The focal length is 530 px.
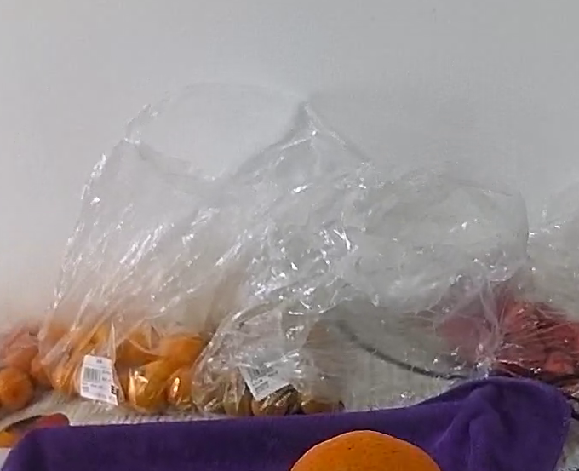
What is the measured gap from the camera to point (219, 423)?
32.2 centimetres

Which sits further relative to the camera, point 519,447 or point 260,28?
point 260,28

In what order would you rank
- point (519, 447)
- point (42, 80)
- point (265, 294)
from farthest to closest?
point (42, 80) → point (265, 294) → point (519, 447)

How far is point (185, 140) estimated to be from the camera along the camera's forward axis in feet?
1.455

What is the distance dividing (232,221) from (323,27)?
0.170 m

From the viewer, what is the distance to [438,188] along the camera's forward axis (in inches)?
9.07

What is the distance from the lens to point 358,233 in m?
0.233

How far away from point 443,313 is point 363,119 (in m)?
0.186

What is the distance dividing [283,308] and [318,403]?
70 mm

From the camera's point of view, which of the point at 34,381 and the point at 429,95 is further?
the point at 34,381

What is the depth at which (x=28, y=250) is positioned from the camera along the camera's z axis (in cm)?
50.1

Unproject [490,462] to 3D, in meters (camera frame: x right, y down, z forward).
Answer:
(0.106, 0.118, 0.244)

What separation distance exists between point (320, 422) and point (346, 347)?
0.197ft

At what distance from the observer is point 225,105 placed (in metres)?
0.429

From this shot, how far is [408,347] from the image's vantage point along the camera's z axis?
0.334 meters

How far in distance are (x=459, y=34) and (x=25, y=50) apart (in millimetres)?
375

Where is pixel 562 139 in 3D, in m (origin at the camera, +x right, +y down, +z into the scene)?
(0.225, -0.092, 0.400)

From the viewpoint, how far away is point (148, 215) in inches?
15.91

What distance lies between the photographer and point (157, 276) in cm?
41.9

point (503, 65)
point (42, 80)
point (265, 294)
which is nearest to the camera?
point (265, 294)

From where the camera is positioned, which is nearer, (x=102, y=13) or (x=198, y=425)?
(x=198, y=425)

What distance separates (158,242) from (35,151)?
0.572ft

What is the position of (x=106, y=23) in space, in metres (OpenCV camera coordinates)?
(-0.161, -0.190, 0.412)
